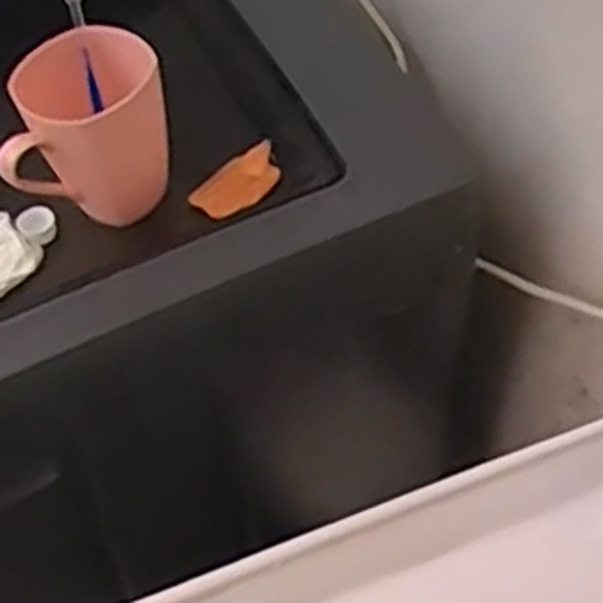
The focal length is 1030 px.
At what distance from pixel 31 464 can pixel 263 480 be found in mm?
221

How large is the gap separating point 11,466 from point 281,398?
0.212 m

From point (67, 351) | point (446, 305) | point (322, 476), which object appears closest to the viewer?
point (67, 351)

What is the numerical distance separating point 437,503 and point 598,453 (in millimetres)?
116

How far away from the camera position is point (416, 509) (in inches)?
25.87

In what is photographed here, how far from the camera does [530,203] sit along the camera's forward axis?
2.822ft

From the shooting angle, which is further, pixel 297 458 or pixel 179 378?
pixel 297 458

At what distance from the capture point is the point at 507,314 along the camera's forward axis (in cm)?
88.0

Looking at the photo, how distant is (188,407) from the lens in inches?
29.75

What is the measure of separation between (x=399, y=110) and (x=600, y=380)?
12.16 inches

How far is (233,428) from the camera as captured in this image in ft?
2.620

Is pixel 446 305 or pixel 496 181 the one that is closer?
pixel 446 305

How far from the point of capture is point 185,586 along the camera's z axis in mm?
619

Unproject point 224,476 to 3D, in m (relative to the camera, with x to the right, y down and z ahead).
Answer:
(-0.062, 0.141, 0.832)

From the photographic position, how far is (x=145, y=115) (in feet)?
2.203

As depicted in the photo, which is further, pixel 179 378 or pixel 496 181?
pixel 496 181

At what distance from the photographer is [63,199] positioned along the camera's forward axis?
713mm

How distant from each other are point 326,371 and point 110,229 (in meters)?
0.201

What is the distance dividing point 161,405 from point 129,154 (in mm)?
180

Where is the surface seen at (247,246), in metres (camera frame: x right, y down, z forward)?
(-0.036, -0.037, 0.680)

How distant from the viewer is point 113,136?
667 mm

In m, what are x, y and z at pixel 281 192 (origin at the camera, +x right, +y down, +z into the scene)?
(-0.014, -0.078, 0.729)

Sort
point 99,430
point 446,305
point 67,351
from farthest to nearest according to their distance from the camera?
1. point 446,305
2. point 99,430
3. point 67,351
